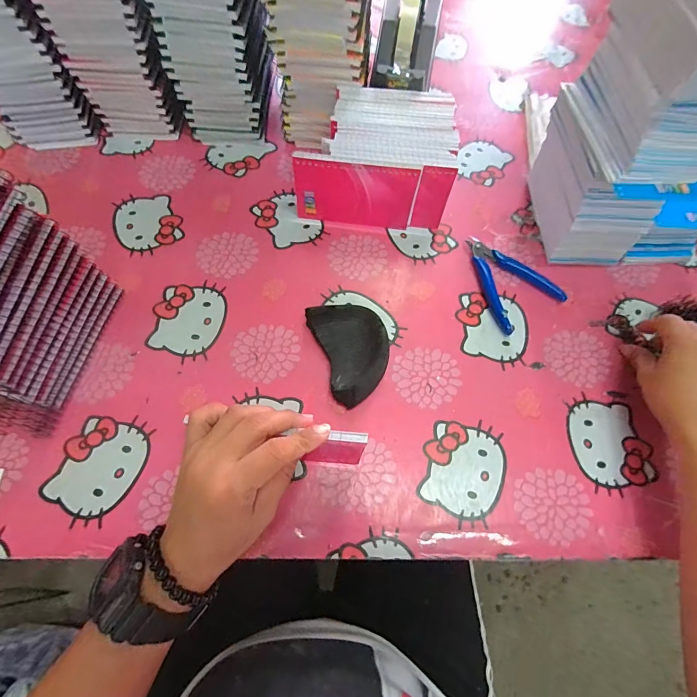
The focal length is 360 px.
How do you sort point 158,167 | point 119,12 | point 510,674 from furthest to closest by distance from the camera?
point 510,674 > point 158,167 > point 119,12

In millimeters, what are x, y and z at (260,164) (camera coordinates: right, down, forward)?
(-113, -237, 470)

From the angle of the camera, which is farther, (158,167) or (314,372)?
(158,167)

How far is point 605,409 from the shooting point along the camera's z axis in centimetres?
35.6

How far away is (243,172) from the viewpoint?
46.3 cm

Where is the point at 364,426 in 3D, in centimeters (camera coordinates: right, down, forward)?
(1.5, 7.3, 34.1)

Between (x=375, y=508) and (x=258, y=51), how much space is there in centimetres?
48.0

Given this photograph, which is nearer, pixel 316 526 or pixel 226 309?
pixel 316 526

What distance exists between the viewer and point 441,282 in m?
0.41

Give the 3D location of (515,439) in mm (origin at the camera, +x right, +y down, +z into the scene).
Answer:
(156, 85, 342)

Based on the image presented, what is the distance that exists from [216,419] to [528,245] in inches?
15.54

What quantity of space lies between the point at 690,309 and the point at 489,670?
1.407 ft

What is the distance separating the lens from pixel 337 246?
42.3 cm

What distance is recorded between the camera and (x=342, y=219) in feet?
1.43

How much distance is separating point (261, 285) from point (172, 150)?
0.24 meters

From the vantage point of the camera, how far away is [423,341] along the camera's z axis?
37.9cm

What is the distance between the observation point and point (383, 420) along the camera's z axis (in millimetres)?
344

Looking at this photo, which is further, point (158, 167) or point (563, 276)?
point (158, 167)

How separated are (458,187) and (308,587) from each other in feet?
1.80

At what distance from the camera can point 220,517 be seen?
0.21 m

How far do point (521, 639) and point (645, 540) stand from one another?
3.276 ft

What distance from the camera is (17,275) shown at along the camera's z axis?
272 mm

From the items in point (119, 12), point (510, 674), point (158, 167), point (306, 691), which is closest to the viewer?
point (306, 691)
